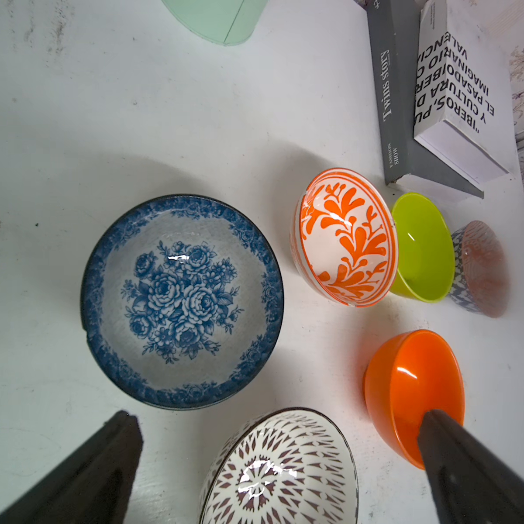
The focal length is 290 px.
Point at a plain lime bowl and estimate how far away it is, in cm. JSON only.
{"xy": [425, 244], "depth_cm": 35.6}
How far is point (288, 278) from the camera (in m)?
0.279
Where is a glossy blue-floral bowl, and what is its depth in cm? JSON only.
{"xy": [180, 288], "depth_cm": 21.7}
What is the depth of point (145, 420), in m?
0.200
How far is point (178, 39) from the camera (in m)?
0.264
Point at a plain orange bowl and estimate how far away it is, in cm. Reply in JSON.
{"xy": [414, 377], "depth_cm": 31.3}
